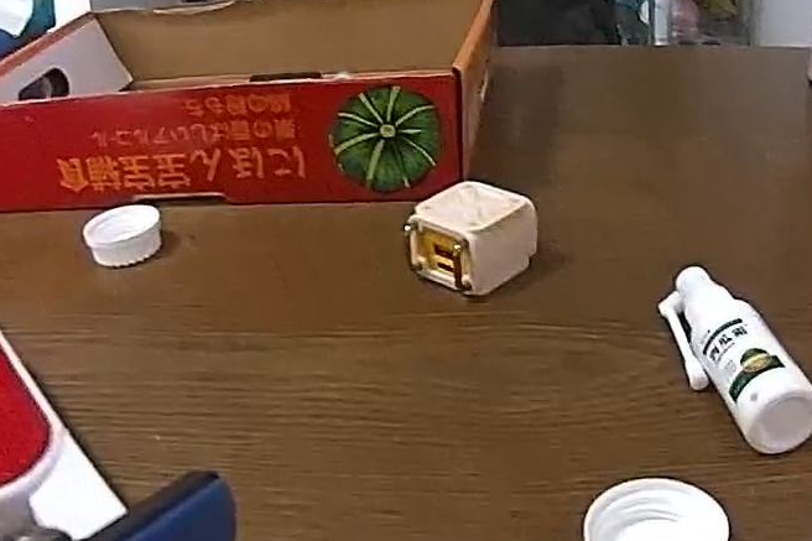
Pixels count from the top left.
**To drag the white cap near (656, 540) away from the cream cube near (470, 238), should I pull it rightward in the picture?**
Yes.

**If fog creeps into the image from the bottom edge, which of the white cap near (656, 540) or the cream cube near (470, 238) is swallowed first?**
The white cap.

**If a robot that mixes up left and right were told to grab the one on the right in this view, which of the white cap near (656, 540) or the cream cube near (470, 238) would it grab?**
The cream cube.

